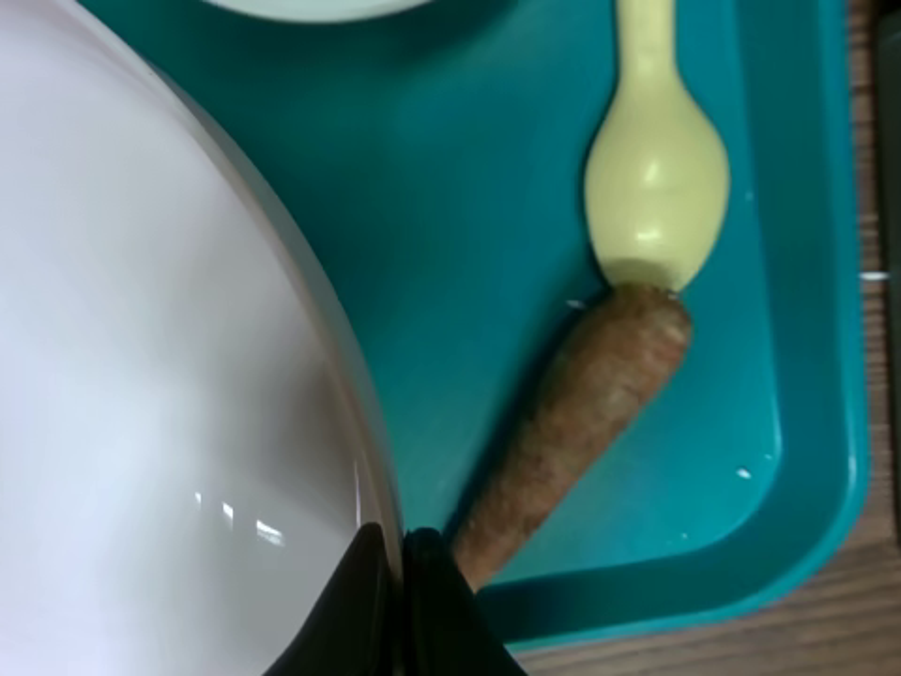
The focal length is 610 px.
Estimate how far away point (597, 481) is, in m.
0.18
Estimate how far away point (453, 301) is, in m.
0.17
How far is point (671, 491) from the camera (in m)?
0.18
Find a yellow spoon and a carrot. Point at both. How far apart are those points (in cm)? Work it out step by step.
Yellow spoon: at (657, 169), depth ≈ 14.5 cm
Carrot: at (577, 442), depth ≈ 15.5 cm
Gap in the image plane ≈ 6.9 cm
Depth gap = 15.5 - 14.5 = 1.0 cm
Total distance = sqrt(gap in the image plane^2 + depth gap^2) = sqrt(6.9^2 + 1.0^2) = 7.0 cm
